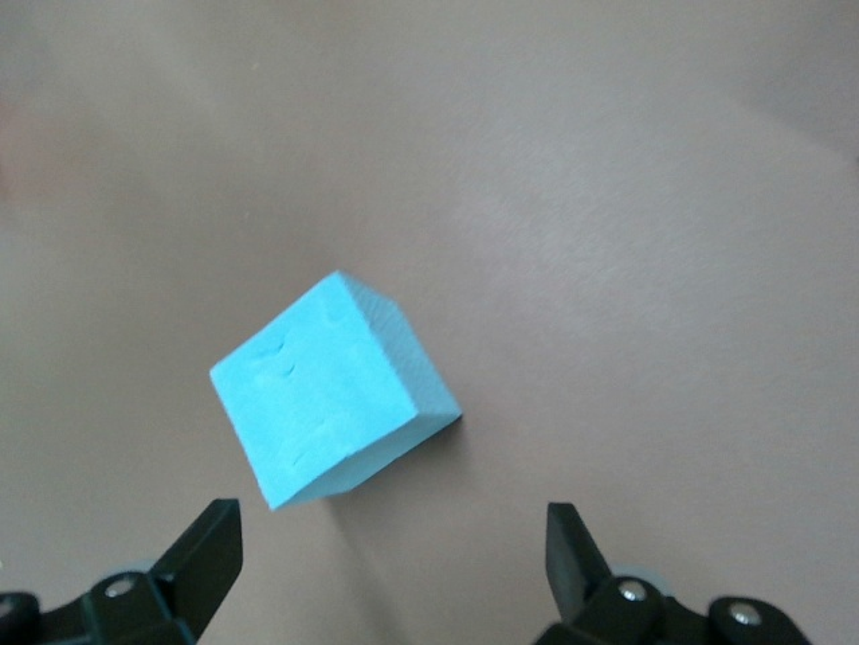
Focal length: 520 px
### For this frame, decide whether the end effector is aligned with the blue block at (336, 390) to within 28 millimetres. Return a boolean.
False

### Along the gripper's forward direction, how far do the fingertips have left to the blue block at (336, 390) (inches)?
The blue block at (336, 390) is 0.9 inches ahead.

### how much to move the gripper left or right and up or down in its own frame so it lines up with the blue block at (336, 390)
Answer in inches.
Shift 0.9 inches left and 1.4 inches up.

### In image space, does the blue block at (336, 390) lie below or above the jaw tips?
In the picture, the blue block at (336, 390) is above the jaw tips.

